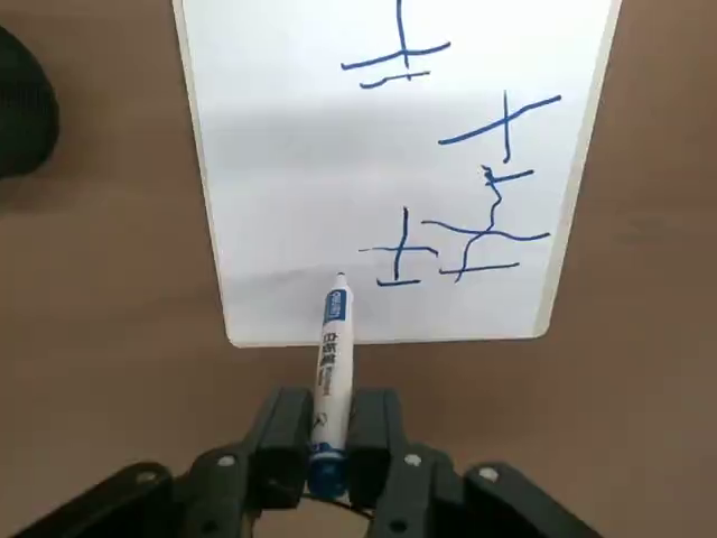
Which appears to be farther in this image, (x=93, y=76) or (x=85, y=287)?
(x=85, y=287)

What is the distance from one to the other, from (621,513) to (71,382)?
487 mm

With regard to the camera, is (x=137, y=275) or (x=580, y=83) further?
(x=137, y=275)

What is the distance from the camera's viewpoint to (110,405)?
317 mm

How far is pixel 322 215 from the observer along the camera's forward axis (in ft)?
0.84

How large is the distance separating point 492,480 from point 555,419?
288 mm

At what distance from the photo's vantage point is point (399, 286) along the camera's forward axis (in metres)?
0.28

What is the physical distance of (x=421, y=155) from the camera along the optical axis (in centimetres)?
24.4

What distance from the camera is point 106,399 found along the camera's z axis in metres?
0.31

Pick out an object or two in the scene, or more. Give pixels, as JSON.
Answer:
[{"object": "blue pen", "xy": [333, 336]}]

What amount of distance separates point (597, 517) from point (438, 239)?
33.6 centimetres

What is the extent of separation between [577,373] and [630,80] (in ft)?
0.67

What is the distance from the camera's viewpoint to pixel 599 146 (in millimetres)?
248

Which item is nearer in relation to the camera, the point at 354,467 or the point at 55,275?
the point at 354,467

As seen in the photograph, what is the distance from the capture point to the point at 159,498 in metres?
0.09

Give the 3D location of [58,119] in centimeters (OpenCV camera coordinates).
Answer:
(-16.1, -8.2, 22.8)

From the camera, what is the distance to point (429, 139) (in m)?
0.24

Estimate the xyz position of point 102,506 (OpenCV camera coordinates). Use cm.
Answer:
(-5.1, 4.5, 8.4)
